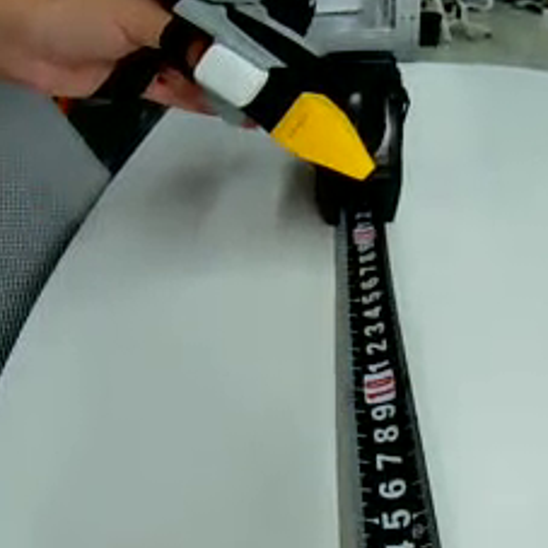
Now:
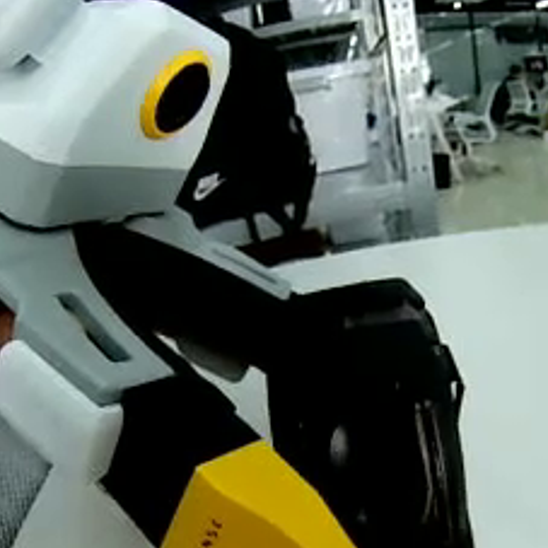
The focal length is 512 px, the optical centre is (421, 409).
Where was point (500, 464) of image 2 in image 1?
[428, 175]
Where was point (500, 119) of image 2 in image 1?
out of view
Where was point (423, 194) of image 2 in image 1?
[407, 40]
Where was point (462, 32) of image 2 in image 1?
out of view
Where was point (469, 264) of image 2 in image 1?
[433, 83]
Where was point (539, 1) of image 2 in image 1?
out of view
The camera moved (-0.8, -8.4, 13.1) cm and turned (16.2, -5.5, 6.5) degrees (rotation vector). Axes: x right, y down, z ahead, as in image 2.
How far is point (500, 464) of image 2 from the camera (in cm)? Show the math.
Same point in image 1: (428, 175)
Lens distortion: too large to triangulate
Depth ≈ 20.5 cm
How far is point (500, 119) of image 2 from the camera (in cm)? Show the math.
Same point in image 1: out of view, so can't triangulate
Depth ≈ 441.4 cm
